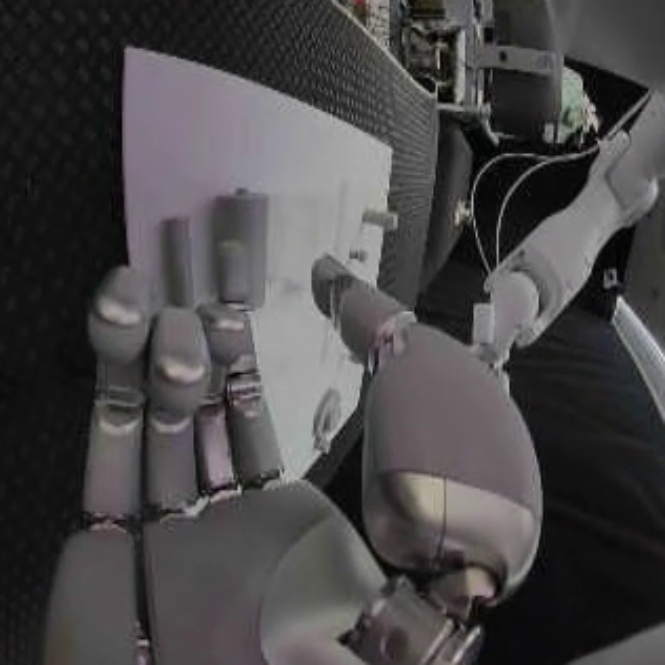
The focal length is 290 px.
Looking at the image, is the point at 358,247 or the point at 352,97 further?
the point at 358,247

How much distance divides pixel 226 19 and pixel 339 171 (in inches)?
6.55

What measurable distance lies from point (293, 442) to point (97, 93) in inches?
13.04

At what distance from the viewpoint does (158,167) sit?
0.12 m

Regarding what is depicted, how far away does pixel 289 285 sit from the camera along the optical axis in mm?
247

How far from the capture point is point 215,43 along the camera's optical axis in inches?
4.85

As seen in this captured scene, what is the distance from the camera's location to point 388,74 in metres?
0.33

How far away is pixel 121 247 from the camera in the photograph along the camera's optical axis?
115 mm

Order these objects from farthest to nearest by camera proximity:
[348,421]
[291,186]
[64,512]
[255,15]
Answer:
[348,421]
[291,186]
[255,15]
[64,512]

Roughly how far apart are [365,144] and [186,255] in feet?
0.84

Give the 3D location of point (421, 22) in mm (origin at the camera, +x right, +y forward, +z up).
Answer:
(449, 949, 1093)

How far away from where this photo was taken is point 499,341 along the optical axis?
0.41 metres

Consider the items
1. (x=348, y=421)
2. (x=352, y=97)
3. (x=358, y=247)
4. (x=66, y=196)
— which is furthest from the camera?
(x=348, y=421)

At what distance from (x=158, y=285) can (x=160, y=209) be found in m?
0.03

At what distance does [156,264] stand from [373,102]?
1.007ft

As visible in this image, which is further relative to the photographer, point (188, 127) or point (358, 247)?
point (358, 247)

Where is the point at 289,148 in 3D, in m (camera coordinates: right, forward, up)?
(-0.031, 0.201, 0.116)

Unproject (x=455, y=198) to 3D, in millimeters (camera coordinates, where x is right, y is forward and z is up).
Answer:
(705, 1457, 586)

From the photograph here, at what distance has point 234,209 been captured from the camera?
0.16 meters

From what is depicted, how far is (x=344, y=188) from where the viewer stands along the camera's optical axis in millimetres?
286

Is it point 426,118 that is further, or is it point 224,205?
point 426,118

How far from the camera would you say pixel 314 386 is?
0.35 meters

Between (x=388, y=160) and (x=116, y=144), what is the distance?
0.36m
